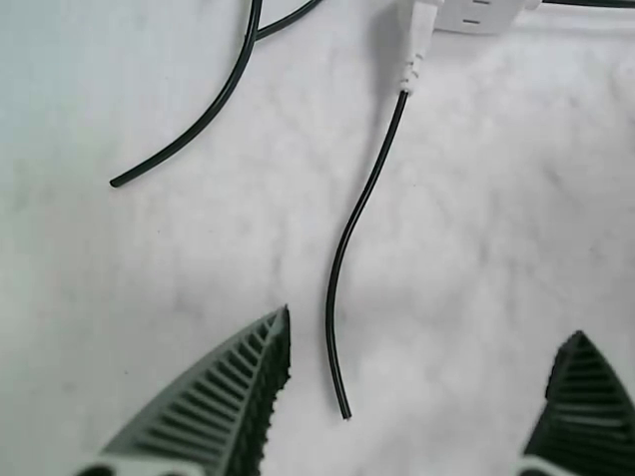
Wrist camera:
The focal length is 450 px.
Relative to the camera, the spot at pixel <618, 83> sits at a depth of 0.18 meters.
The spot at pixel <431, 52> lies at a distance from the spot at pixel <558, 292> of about 0.11 meters.
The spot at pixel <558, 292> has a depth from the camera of 0.17 meters.
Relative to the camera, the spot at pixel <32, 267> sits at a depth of 0.18 meters.
